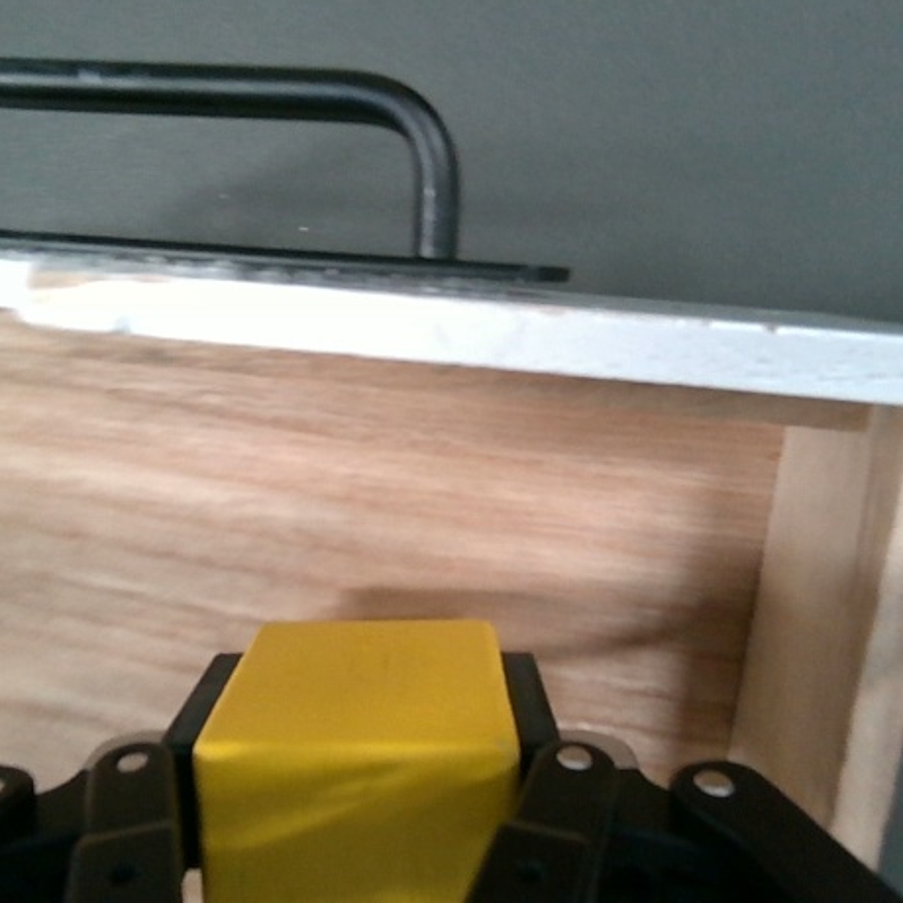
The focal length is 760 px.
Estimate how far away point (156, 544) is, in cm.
17.8
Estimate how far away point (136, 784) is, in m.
0.109
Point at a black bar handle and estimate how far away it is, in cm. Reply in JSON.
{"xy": [338, 97], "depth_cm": 13.3}
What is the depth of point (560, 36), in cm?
24.2
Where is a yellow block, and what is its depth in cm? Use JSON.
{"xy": [356, 754], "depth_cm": 10.8}
